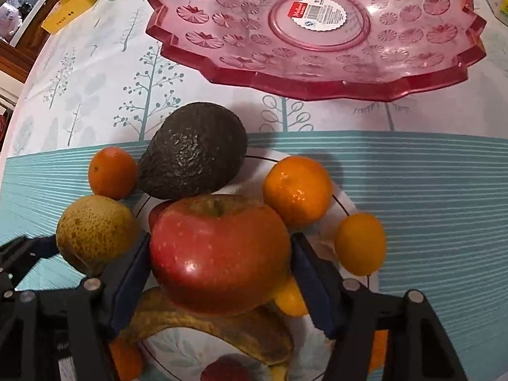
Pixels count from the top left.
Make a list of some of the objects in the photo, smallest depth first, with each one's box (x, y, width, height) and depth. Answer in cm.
1. small orange fruit: [334, 213, 53, 63]; 10.7 cm
2. small orange fruit: [274, 275, 34, 42]; 11.4 cm
3. small orange fruit: [262, 156, 71, 71]; 12.0 cm
4. black avocado: [138, 102, 109, 98]; 12.9 cm
5. small orange fruit: [88, 147, 49, 53]; 17.4 cm

